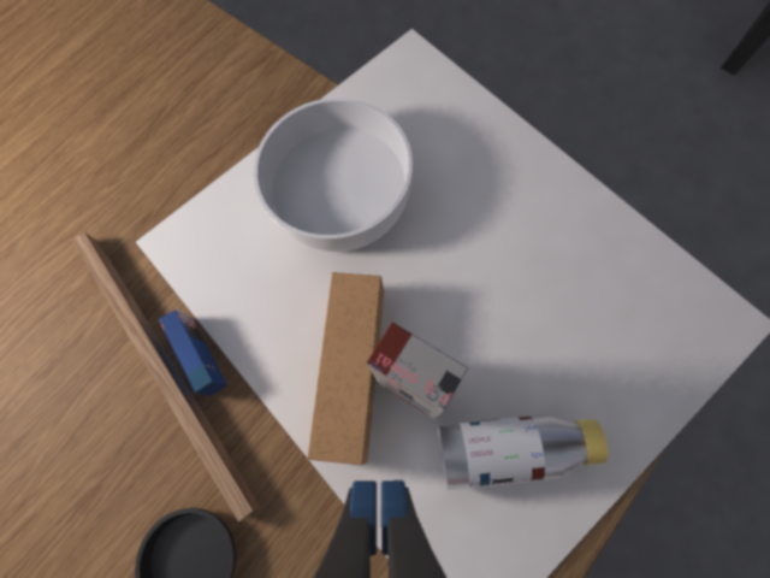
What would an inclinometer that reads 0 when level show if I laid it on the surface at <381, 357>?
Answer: 0 deg
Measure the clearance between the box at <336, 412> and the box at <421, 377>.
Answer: 0.5 cm
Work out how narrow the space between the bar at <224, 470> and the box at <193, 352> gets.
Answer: 1.3 cm
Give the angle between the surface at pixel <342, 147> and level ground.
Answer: 0 deg
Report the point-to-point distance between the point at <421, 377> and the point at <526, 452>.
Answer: 11.6 cm
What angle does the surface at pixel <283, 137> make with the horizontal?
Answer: 86 deg
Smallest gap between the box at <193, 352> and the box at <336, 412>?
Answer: 8.1 cm
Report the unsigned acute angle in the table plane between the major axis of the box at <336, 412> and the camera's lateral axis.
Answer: 85 deg
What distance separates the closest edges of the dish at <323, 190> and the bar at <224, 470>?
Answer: 13.6 cm
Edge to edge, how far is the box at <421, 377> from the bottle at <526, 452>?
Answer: 0.6 cm
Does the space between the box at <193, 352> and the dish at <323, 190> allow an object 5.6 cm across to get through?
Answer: yep
